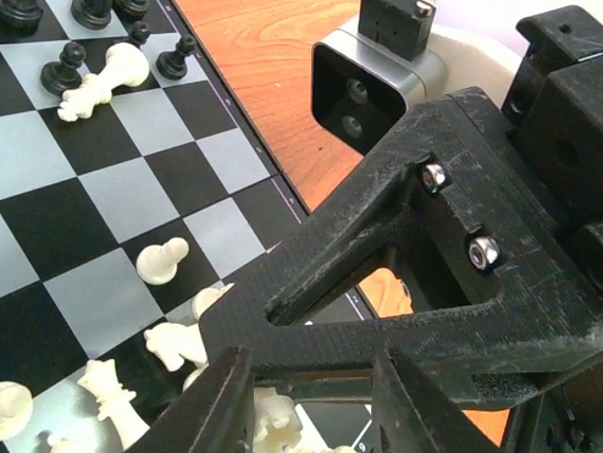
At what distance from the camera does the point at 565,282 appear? Close to 9.0 cm.
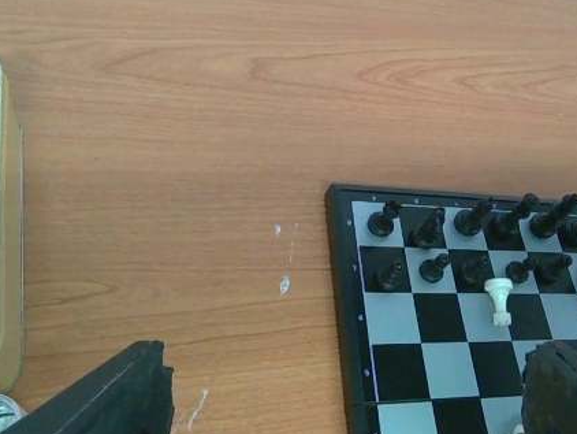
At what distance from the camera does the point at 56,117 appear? Close to 36.2 cm.
